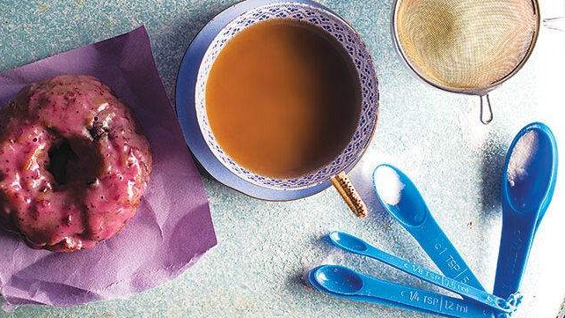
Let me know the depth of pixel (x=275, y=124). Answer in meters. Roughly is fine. Around 0.50 m
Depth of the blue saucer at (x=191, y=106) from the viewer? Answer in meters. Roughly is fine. Around 0.51 m
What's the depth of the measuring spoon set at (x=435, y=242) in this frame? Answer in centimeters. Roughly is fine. Around 53 cm
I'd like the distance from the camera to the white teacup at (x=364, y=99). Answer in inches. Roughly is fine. Around 20 in
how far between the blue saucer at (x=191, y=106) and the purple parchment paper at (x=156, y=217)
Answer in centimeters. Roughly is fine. Around 6 cm
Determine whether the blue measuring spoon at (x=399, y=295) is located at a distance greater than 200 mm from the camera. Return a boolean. True
